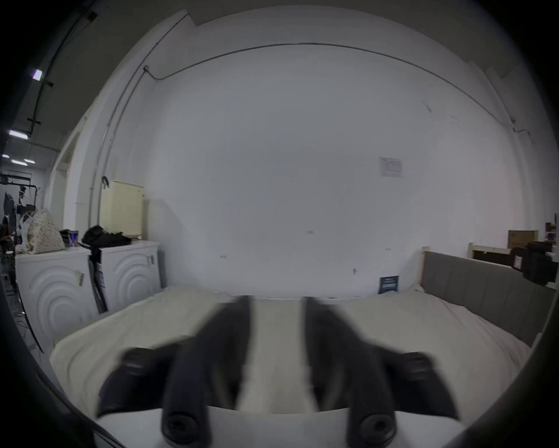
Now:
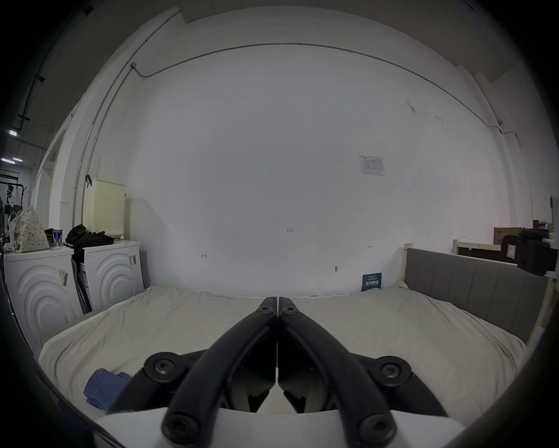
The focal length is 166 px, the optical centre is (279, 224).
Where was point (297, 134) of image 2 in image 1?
[316, 135]
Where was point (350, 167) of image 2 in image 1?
[369, 169]
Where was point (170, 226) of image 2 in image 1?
[188, 226]
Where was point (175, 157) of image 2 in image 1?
[193, 158]
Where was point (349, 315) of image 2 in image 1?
[367, 317]
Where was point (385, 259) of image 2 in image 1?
[402, 261]
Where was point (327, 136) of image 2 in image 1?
[346, 138]
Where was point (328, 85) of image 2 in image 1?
[344, 86]
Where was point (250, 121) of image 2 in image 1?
[268, 122]
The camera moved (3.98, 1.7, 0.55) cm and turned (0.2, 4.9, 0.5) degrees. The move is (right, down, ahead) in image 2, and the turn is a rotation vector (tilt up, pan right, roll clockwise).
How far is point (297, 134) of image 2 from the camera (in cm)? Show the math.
Match in image 1: (316, 135)
Lens distortion: too large to triangulate
Estimated depth ≈ 116.8 cm
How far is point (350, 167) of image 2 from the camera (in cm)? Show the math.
Match in image 1: (369, 169)
Lens distortion: too large to triangulate
Estimated depth ≈ 116.1 cm
